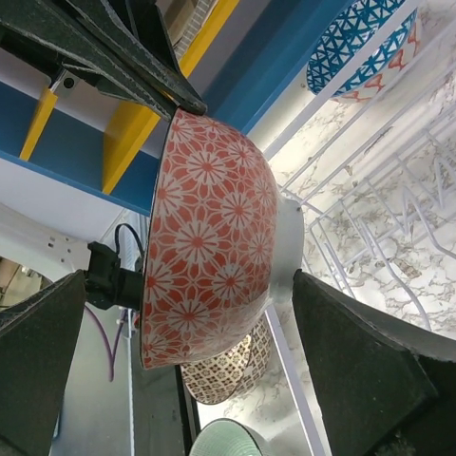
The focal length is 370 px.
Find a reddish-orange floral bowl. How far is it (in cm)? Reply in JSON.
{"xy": [215, 254], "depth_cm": 11.9}
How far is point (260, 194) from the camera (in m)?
0.131
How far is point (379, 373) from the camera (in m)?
0.080
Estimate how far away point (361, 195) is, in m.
0.368
